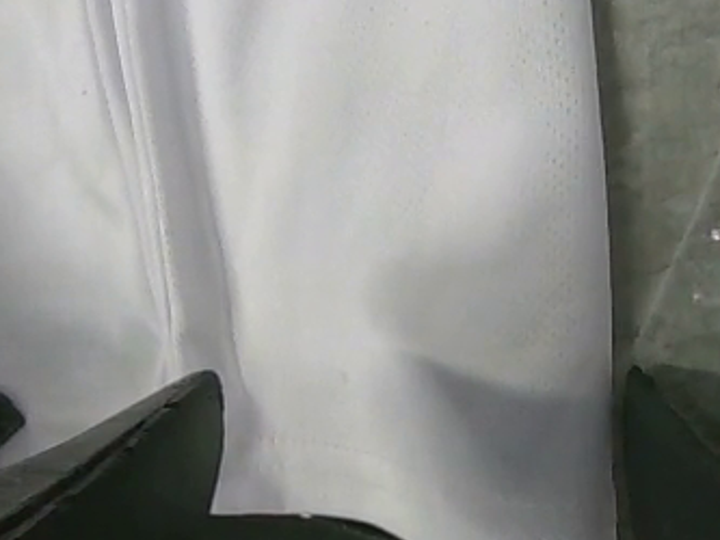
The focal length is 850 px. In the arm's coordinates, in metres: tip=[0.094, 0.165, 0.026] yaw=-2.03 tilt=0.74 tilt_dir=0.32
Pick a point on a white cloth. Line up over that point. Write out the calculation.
White cloth: pixel (232, 61)
Going straight down, the gripper lands at: (483, 355)
Gap right in the image: about -0.063 m
Gap up in the image: about 0.053 m
Image right, in the arm's axes = (cos(yaw), sin(yaw)) = (cos(-2.03), sin(-2.03)) = (-0.443, -0.896)
Image up, in the arm's axes = (-sin(yaw), cos(yaw)) = (0.896, -0.443)
Move = gap right * image right + gap up * image up = -0.063 * (-0.443, -0.896) + 0.053 * (0.896, -0.443) = (0.075, 0.033) m
New position = tip + move = (0.094, 0.165) + (0.075, 0.033) = (0.169, 0.198) m
Length of the move = sqrt(0.075^2 + 0.033^2) = 0.082 m
Lined up already (within 0.02 m)? 0.082 >= 0.02, so no
